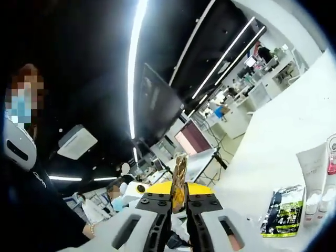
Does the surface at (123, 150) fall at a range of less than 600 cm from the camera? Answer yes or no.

Yes.

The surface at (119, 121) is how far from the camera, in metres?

About 3.240 m.

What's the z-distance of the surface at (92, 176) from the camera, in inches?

About 161.5 in.

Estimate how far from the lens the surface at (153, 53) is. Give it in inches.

About 82.2 in.

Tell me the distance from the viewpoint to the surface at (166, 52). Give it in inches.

About 90.9 in.

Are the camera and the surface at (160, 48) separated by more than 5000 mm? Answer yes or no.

No.

